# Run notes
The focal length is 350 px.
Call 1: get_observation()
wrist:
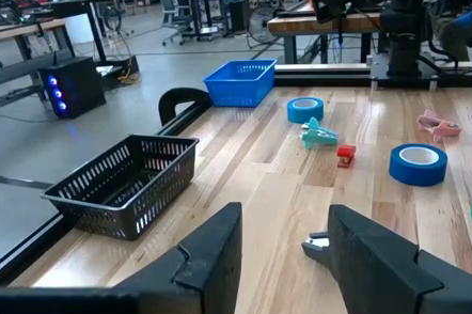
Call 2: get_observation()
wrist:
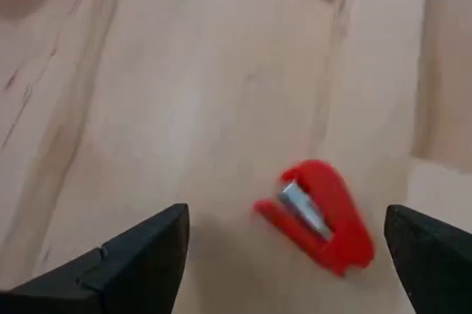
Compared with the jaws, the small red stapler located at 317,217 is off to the right.
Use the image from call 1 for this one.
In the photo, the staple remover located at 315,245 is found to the right of the gripper.
